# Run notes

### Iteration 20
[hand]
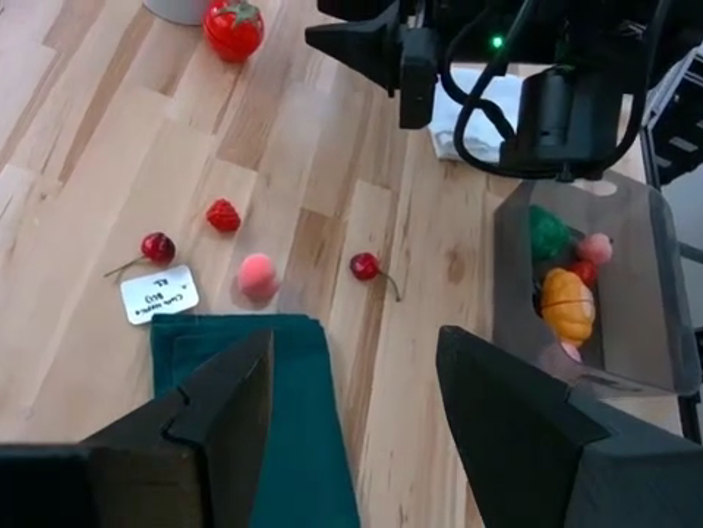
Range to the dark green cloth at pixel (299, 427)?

13.0 inches.

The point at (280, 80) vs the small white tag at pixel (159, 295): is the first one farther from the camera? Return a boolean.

True

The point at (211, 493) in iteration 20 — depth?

2.4 inches.


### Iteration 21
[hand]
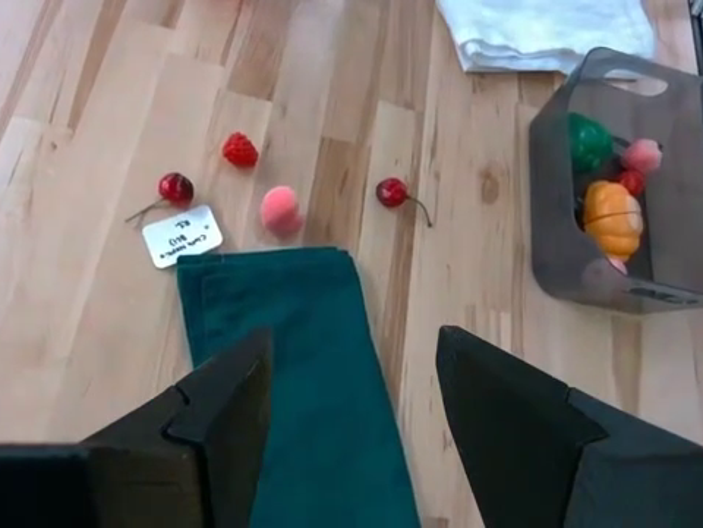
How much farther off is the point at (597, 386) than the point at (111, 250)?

3.0 inches.

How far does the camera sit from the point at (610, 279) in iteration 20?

19.4 inches.

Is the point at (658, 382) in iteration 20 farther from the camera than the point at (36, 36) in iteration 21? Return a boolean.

True

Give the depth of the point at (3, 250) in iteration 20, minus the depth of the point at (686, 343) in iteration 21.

-4.7 inches.

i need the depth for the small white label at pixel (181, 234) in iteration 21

13.0 inches.

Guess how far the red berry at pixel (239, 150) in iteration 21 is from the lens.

13.7 inches.

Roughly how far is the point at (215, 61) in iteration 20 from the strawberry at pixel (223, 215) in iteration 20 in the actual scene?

7.0 inches.

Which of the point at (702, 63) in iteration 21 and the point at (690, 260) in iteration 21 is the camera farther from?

The point at (702, 63) in iteration 21.

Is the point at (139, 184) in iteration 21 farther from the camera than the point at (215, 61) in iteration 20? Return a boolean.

False

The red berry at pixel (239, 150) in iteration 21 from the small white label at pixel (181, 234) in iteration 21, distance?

2.9 inches.

